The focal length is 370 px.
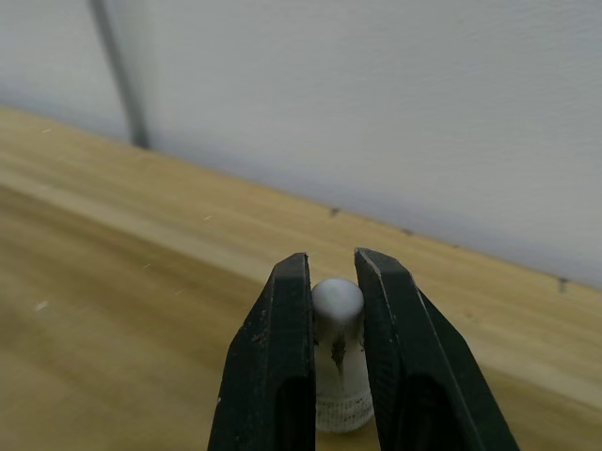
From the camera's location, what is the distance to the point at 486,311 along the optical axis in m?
0.14

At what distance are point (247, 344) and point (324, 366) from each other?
28 millimetres

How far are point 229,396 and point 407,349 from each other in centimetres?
3.1

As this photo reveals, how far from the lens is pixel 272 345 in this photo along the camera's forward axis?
0.06 metres

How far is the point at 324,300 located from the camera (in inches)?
3.16

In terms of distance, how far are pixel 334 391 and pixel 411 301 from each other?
0.04 m

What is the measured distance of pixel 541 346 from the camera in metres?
0.13

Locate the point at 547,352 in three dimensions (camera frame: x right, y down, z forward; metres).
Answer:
(0.087, 0.045, 0.128)

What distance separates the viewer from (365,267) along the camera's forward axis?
9.0 cm

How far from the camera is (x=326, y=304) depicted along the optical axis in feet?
0.26

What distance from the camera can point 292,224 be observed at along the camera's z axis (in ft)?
0.56

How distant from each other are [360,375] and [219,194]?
0.401 feet

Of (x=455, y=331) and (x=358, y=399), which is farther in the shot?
(x=358, y=399)

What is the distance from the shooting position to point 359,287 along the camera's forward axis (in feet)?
0.30

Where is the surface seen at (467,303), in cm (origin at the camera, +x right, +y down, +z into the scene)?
(6.6, 3.1, 14.5)

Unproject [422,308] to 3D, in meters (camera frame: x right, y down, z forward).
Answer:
(0.023, 0.016, 0.071)

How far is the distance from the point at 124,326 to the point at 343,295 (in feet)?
0.24

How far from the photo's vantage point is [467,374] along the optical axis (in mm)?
61
